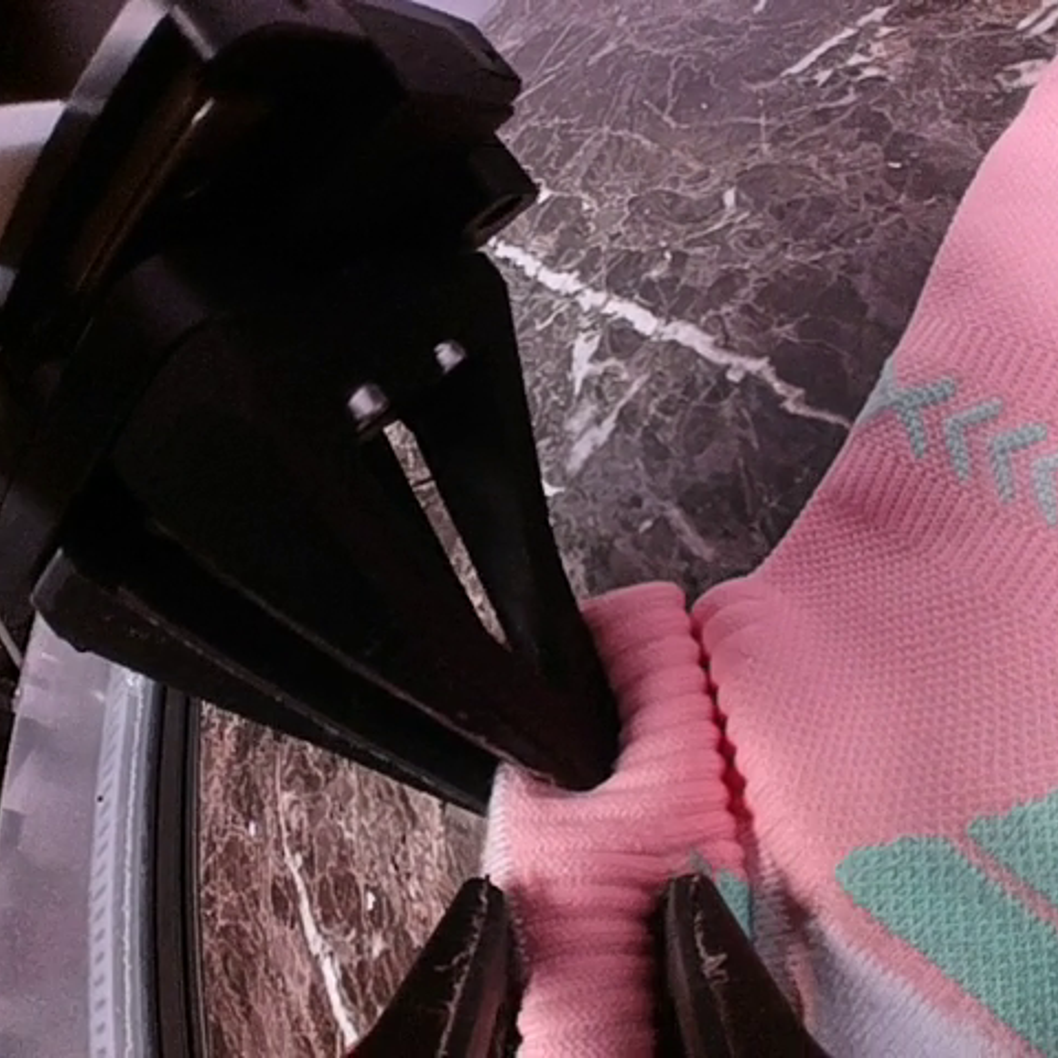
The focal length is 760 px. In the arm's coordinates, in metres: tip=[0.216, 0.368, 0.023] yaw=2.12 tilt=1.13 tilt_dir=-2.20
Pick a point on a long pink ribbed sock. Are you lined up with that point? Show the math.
Long pink ribbed sock: at (1010, 673)
Going straight down, the gripper lands at: (588, 913)
Error right in the image ≈ 0.058 m
Error up in the image ≈ 0.023 m
Image right, in the arm's axes = (cos(yaw), sin(yaw)) = (cos(2.12), sin(2.12)) = (-0.522, 0.853)
Image up, in the arm's axes = (-sin(yaw), cos(yaw)) = (-0.853, -0.522)
Move = error right × image right + error up × image up = 0.058 × (-0.522, 0.853) + 0.023 × (-0.853, -0.522) = (-0.050, 0.037) m
New position = tip + move = (0.216, 0.368) + (-0.050, 0.037) = (0.166, 0.405) m
Length of the move = √((-0.050)² + 0.037²) = 0.062 m
Lined up (within 0.02 m)? 0.062 ≥ 0.02, so no
